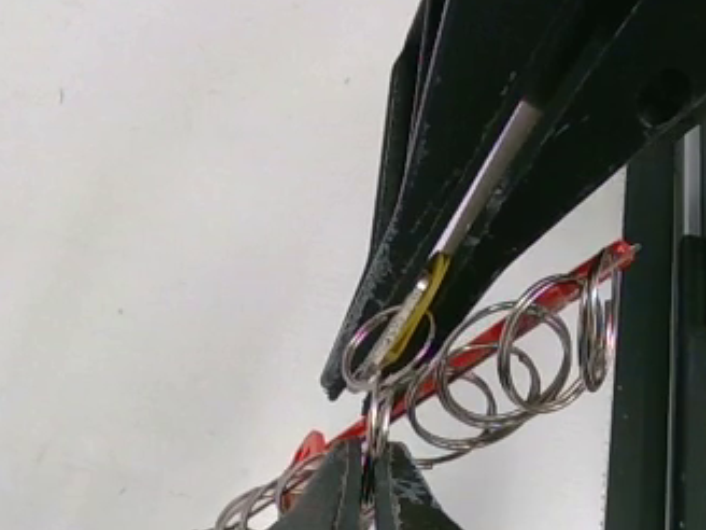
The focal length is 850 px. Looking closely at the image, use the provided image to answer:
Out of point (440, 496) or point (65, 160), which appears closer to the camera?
point (440, 496)

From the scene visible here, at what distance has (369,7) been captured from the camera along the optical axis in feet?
1.920

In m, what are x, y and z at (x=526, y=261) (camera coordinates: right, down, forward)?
(0.097, -0.001, 0.475)

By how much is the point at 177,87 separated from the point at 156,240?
115 millimetres

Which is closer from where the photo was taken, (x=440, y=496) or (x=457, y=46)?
(x=457, y=46)

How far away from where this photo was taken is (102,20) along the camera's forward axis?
1.836 ft

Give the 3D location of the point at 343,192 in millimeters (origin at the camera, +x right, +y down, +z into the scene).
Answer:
(-5, -40, 492)

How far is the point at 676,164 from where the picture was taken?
531mm

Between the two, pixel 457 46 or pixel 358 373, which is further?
pixel 358 373

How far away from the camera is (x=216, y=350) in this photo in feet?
1.397

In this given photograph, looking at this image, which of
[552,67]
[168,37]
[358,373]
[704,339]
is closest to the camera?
[552,67]

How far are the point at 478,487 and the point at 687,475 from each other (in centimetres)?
10.6

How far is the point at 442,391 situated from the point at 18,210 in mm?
368

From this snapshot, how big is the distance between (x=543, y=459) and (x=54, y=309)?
0.843 ft

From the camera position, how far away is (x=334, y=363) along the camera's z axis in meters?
0.169

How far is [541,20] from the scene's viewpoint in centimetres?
13.2

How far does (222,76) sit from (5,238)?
0.167 m

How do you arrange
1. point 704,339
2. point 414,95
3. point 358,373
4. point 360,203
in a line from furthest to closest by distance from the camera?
point 360,203 > point 704,339 > point 414,95 > point 358,373

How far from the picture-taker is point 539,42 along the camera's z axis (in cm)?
13.4

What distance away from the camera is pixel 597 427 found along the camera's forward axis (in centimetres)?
41.7

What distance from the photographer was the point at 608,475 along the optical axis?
1.327ft

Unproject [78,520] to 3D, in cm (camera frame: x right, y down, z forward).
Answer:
(-12.3, 11.4, 37.0)

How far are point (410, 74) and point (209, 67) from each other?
375mm
